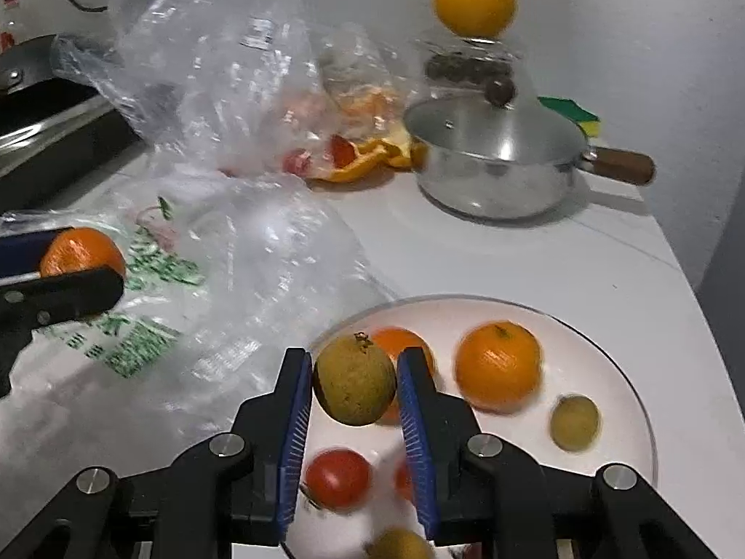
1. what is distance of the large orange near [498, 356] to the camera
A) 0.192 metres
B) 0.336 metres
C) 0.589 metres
A
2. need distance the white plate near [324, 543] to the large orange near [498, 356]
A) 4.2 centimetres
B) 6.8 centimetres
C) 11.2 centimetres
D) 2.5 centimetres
C
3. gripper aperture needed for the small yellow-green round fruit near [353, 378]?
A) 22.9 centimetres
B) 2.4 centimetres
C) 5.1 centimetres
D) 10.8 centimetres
B
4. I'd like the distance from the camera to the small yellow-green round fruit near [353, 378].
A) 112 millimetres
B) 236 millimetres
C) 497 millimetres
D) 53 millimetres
A
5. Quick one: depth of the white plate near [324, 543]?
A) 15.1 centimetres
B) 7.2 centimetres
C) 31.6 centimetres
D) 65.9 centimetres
A
